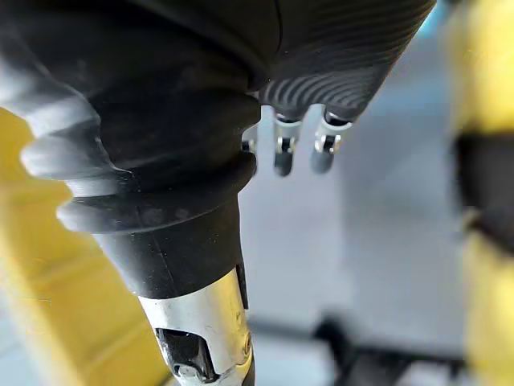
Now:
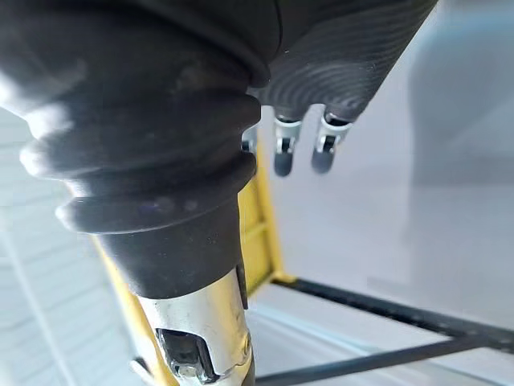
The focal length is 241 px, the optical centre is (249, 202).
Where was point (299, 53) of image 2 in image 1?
on the gripper
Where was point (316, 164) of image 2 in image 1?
on the gripper
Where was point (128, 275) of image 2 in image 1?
on the gripper
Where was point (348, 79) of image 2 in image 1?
on the gripper
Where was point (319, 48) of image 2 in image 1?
on the gripper
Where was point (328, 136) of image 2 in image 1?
on the gripper
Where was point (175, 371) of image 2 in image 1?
on the gripper
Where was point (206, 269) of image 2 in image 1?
on the gripper
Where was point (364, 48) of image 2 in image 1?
on the gripper
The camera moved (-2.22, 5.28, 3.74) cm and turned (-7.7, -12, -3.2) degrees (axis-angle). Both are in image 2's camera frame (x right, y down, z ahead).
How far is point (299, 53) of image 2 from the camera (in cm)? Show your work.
Same point in image 1: it moves with the camera, so can't triangulate
Estimated depth ≈ 7.1 cm
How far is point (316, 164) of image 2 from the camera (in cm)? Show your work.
Same point in image 1: it moves with the camera, so can't triangulate
Estimated depth ≈ 19.9 cm
